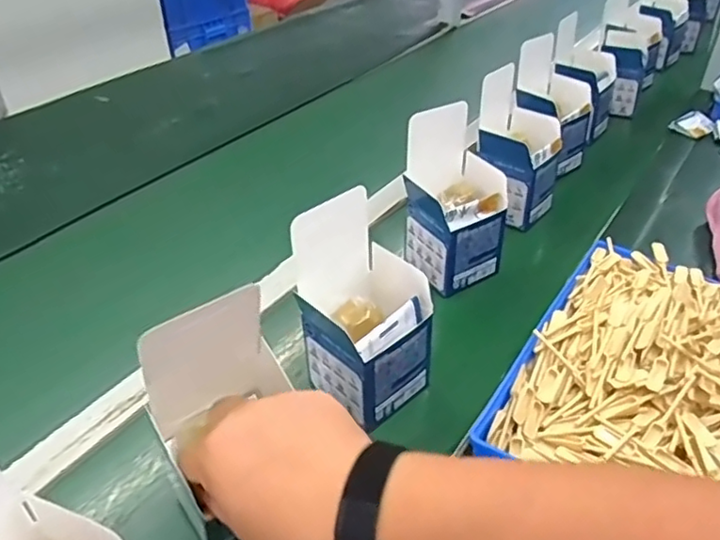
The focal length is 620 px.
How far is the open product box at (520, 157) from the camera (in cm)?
79.2
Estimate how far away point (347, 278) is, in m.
0.484
